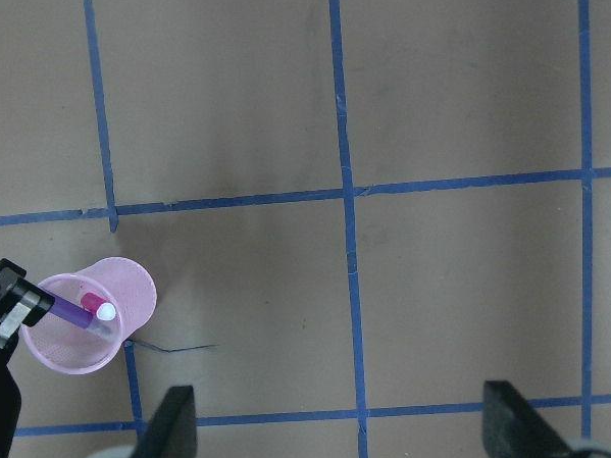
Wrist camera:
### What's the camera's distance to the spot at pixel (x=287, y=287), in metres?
Looks like 0.496m.

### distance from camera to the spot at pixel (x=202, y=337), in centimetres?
Approximately 50.7cm.

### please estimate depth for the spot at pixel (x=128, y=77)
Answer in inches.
Somewhere near 18.5in.

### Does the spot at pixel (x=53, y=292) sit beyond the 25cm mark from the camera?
yep

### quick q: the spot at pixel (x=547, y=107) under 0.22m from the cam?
nope

